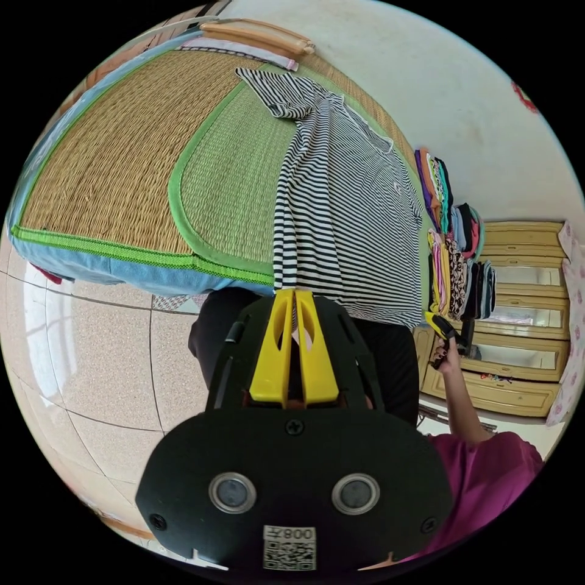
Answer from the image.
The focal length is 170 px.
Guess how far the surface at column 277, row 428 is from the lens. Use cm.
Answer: 4.7 cm
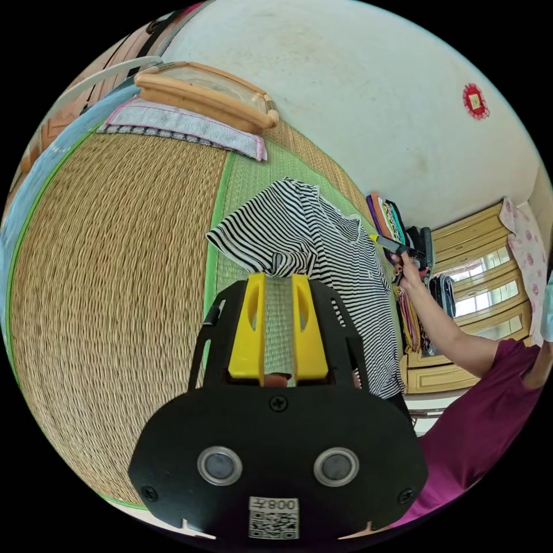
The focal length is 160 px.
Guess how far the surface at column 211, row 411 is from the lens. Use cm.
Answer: 4.3 cm
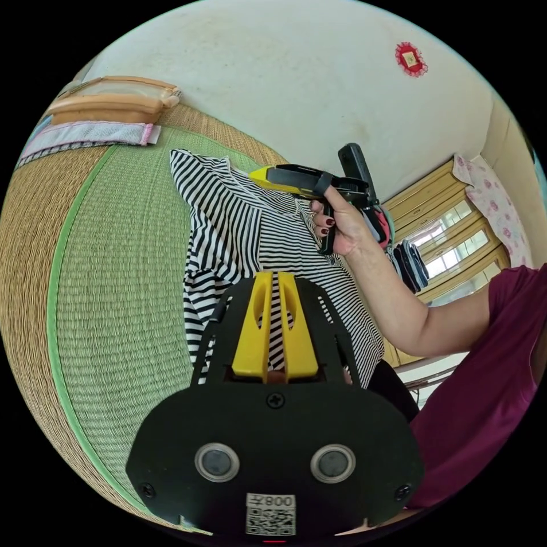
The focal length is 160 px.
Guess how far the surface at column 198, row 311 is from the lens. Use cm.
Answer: 18.0 cm
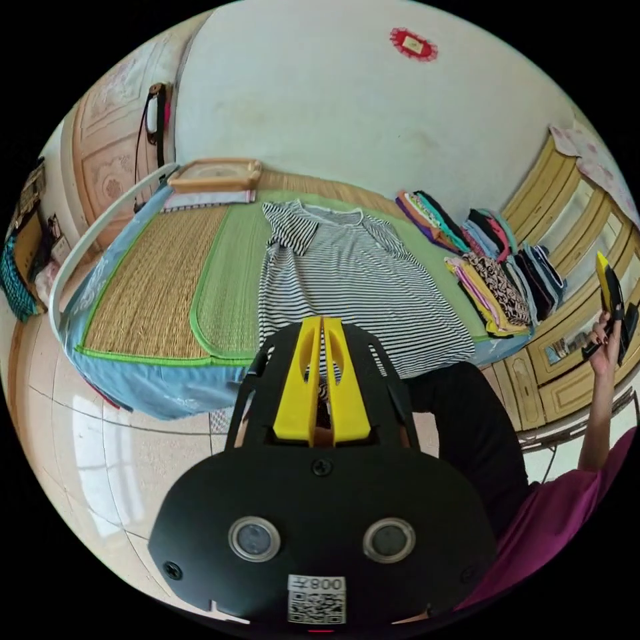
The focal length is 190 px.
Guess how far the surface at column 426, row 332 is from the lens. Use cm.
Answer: 56.6 cm
